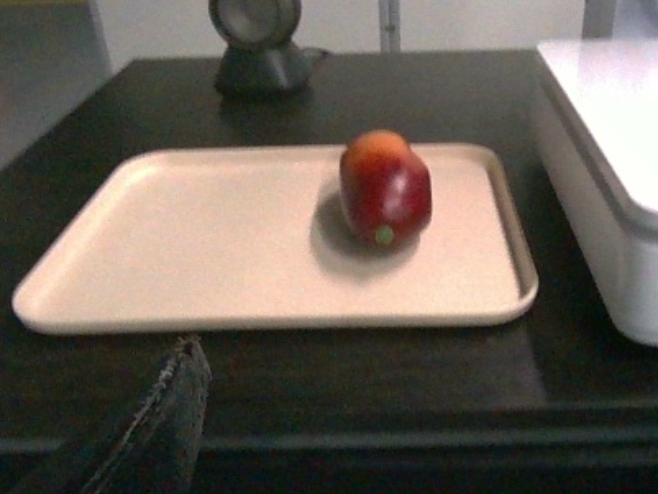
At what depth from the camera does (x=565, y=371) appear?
0.324m

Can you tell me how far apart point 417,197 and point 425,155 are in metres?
0.139

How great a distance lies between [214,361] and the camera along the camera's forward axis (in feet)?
1.184

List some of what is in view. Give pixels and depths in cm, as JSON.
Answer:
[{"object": "mango", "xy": [388, 192], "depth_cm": 40.0}, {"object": "tray", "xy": [169, 240], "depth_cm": 46.5}]

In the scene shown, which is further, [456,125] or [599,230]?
[456,125]

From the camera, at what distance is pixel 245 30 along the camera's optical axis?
0.685 metres

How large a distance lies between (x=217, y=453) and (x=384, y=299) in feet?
0.408

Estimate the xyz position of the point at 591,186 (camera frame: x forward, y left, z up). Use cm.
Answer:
(34.7, -14.4, 3.3)

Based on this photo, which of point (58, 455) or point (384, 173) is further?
point (384, 173)

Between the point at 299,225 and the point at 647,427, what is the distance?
10.14 inches

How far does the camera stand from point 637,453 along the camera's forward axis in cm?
30.4

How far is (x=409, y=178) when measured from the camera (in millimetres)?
409

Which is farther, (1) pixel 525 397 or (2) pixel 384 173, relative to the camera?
(2) pixel 384 173

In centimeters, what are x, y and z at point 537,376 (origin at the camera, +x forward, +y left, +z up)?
(32.4, -10.5, -6.5)

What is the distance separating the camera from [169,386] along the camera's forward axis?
3.62 inches

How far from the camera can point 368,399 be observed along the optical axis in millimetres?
326

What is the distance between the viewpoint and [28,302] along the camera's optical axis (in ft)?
1.344

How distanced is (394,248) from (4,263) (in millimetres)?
256
